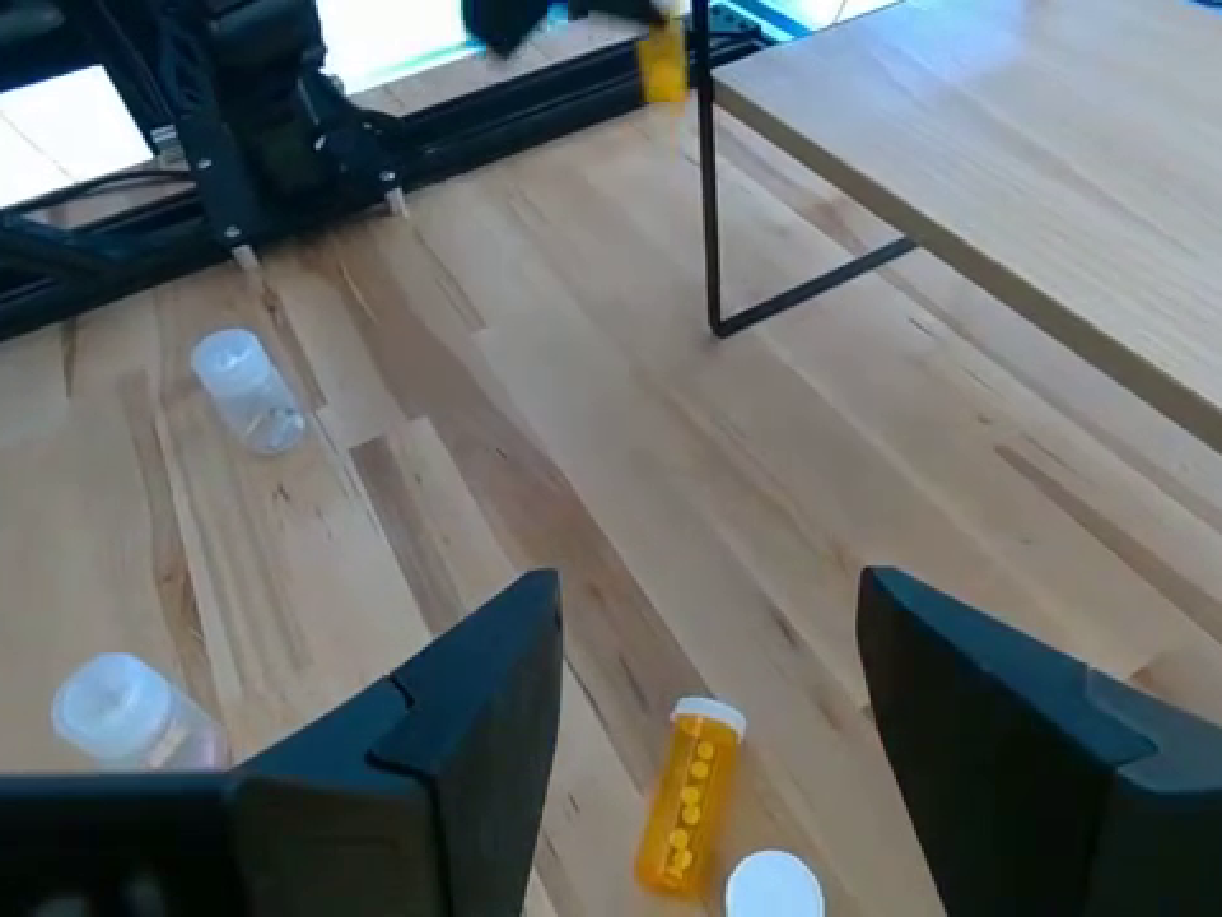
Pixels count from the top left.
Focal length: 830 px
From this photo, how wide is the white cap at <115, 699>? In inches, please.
roughly 1.5in

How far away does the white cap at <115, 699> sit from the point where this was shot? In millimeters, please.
roughly 279mm

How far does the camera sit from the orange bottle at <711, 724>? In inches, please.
roughly 11.6in

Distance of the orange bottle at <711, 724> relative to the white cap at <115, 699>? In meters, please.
roughly 0.205m

